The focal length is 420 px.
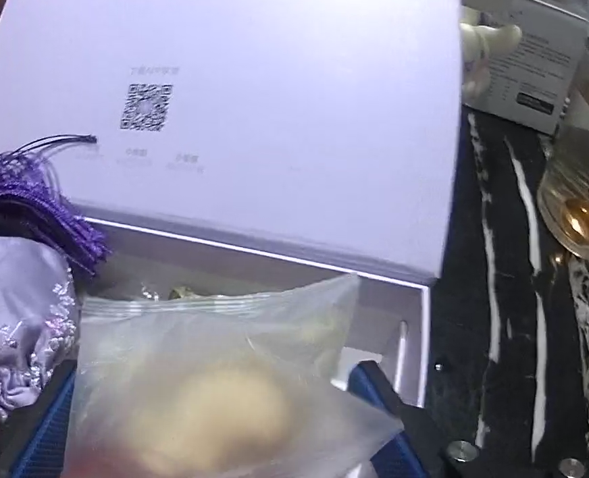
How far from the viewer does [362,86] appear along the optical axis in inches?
5.22

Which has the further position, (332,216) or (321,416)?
(332,216)

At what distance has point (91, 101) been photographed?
14.5cm

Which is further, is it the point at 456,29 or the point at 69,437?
the point at 456,29

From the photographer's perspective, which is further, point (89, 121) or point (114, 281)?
point (114, 281)

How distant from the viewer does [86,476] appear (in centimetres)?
8.3

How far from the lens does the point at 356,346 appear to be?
0.170m

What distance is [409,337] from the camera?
0.134 metres

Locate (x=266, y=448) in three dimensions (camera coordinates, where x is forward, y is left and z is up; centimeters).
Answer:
(8.8, 0.5, -4.9)

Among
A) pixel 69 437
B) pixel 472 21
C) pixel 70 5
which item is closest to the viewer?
pixel 69 437

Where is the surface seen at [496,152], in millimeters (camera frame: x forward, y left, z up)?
(266, -145, 61)

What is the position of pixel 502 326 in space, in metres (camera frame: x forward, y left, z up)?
(0.184, -0.104, -0.041)

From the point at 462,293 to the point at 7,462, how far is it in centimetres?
19.7

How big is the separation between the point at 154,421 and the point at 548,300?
20.2 centimetres

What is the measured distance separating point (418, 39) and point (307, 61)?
0.134 ft

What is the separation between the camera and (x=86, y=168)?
0.473 ft

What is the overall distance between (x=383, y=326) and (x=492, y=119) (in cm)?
22.5

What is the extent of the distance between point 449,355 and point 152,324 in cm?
13.5

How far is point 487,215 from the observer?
0.229 meters

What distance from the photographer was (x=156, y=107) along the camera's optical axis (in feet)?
0.464

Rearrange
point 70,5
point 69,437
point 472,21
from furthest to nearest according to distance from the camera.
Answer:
point 472,21, point 70,5, point 69,437

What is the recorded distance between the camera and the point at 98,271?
0.150 m
